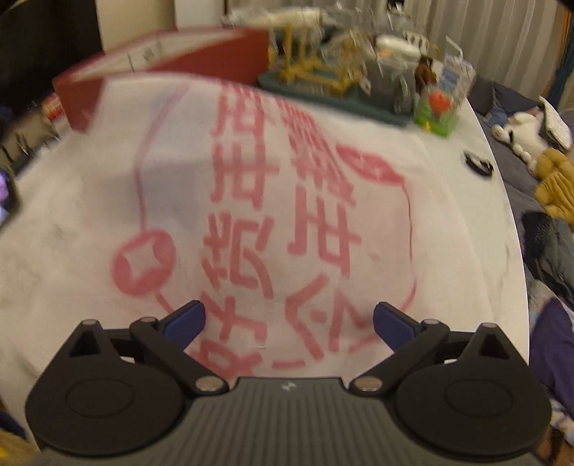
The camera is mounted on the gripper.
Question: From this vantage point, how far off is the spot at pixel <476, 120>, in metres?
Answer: I'd say 0.403 m.

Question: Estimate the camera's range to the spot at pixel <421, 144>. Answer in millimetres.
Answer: Its depth is about 310 mm.

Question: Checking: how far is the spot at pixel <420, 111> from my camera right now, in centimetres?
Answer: 34.0 cm from the camera.

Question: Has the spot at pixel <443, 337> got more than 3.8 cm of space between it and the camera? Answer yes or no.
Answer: yes

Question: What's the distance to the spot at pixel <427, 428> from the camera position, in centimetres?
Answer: Its depth is about 3.9 cm.

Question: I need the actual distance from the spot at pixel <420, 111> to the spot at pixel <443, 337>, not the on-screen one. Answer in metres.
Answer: Somewhere around 0.387 m.

